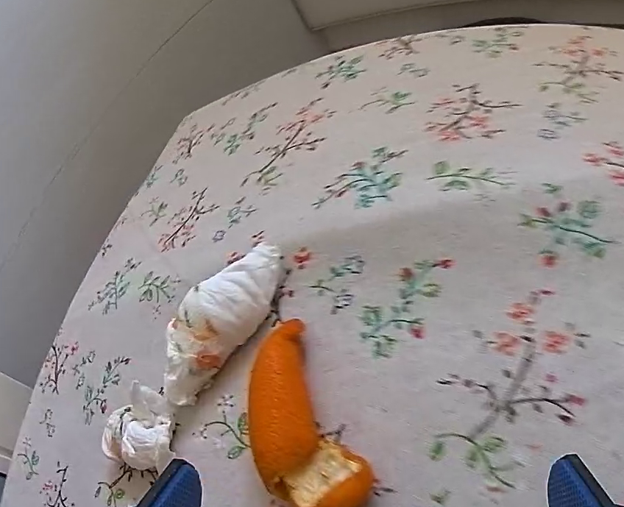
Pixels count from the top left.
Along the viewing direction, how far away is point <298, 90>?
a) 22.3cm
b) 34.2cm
b
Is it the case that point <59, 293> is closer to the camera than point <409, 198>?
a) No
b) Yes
a
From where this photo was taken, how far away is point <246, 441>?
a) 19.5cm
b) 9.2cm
a
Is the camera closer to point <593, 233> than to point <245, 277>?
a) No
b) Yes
b
